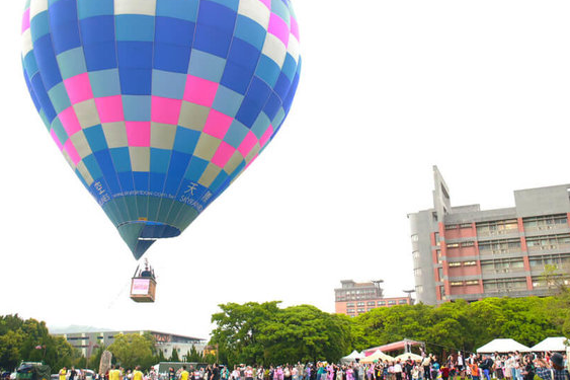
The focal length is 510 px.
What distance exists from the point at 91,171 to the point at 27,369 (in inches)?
847

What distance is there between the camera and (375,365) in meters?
31.8

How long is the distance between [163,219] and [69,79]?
5805 millimetres

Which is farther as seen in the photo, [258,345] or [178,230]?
[258,345]

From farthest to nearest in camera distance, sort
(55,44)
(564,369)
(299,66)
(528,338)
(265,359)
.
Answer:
(528,338), (265,359), (299,66), (55,44), (564,369)

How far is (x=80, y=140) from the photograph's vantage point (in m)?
18.1

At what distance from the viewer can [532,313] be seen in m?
57.6

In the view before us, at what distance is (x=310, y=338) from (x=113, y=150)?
107ft

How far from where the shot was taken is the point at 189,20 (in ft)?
57.1

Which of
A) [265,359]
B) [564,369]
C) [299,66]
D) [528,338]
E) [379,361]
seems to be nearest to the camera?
[564,369]

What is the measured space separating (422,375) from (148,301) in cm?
2004

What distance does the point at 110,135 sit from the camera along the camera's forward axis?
17611 mm

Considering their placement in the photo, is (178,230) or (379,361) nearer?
(178,230)

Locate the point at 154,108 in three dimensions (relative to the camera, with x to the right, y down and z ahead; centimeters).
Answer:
(-444, -277, 1735)

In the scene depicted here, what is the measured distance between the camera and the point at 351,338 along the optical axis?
2275 inches

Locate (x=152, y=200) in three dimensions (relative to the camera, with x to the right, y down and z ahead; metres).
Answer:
(-4.60, 0.33, 17.87)

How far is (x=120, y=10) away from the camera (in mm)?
17170

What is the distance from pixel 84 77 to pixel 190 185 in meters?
5.15

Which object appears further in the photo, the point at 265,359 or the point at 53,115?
the point at 265,359

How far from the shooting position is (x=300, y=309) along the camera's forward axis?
5061cm

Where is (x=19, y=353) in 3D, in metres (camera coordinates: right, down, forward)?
(-35.74, 21.89, 71.12)

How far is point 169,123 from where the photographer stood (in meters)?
17.5

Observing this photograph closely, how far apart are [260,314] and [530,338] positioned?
30565 mm
